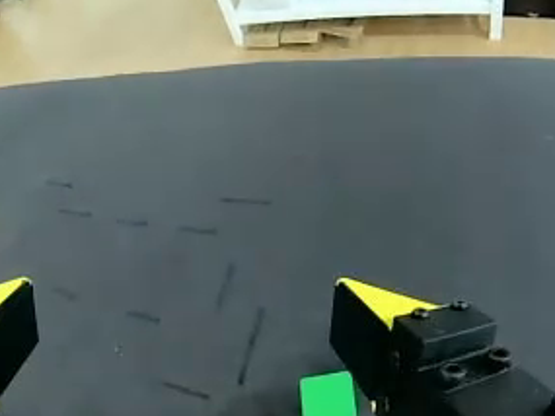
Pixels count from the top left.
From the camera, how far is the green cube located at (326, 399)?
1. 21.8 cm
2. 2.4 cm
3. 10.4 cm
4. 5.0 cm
1
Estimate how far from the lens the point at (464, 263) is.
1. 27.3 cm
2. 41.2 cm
1
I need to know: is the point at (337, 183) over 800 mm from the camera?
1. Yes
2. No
2
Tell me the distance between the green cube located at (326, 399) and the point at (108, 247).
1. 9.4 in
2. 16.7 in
1
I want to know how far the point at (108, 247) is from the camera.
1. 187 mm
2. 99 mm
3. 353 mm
3
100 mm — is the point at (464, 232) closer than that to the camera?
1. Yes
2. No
2
